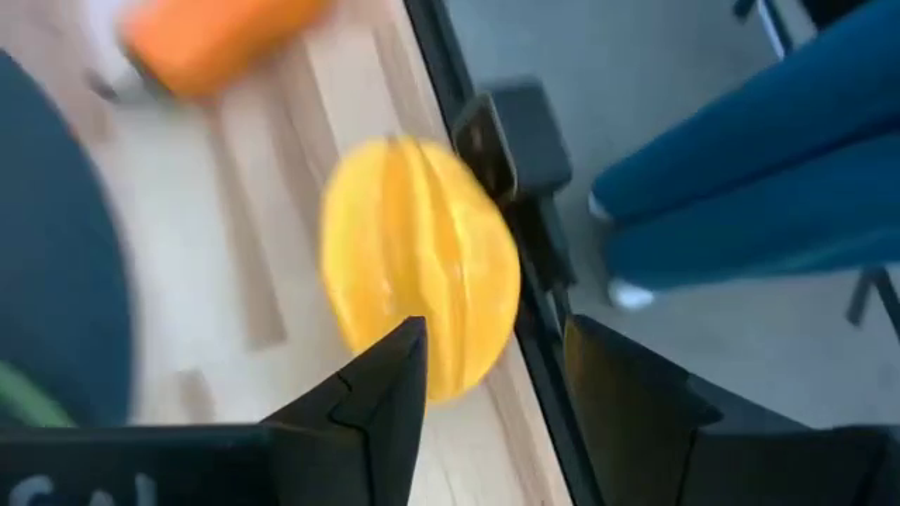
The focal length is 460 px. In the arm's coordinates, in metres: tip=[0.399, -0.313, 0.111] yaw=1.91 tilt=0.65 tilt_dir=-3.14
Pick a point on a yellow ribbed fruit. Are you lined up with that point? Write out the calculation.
Yellow ribbed fruit: at (419, 267)
Going straight down, the gripper lands at: (449, 350)
Offset right in the image ~ -0.011 m
Offset up in the image ~ 0.027 m
Image right, in the arm's axes = (cos(yaw), sin(yaw)) = (cos(1.91), sin(1.91)) = (-0.333, 0.943)
Image up, in the arm's axes = (-sin(yaw), cos(yaw)) = (-0.943, -0.333)
Move = offset right * image right + offset up * image up = -0.011 * (-0.333, 0.943) + 0.027 * (-0.943, -0.333) = (-0.022, -0.019) m
Goal = tip + move = (0.399, -0.313) + (-0.022, -0.019) = (0.377, -0.332) m
Distance to move = sqrt((-0.022)**2 + (-0.019)**2) = 0.029 m
Lined up (within 0.02 m)? 0.029 >= 0.02, so no
